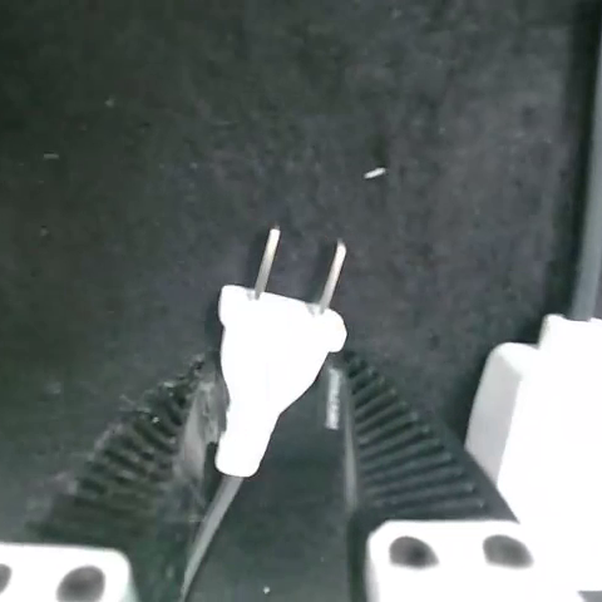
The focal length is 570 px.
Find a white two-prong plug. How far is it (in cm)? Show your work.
Position in the image: (280, 339)
Edges: (221, 351), (328, 353)
Apparent span = √((328 - 221)² + (353 - 351)²) = 107 px
True span ≈ 2.1 cm
Distance from the camera = focal length × true span / apparent span = 570 × 2.1 / 107 = 11.2 cm
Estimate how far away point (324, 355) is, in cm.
11.2
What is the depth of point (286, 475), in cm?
12.7
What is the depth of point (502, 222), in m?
0.109
